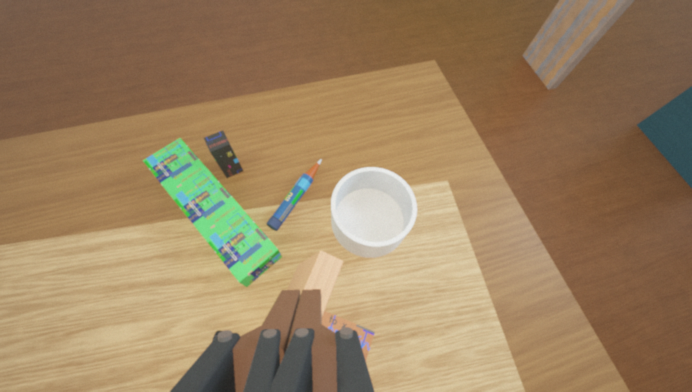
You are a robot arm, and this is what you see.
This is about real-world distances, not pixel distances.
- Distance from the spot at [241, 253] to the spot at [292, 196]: 4 inches
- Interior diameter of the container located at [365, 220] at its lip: 3 inches
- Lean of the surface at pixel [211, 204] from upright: 90°
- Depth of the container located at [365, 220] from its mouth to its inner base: 2 inches
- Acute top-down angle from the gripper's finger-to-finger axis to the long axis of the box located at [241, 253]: 48°
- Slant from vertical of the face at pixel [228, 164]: 0°
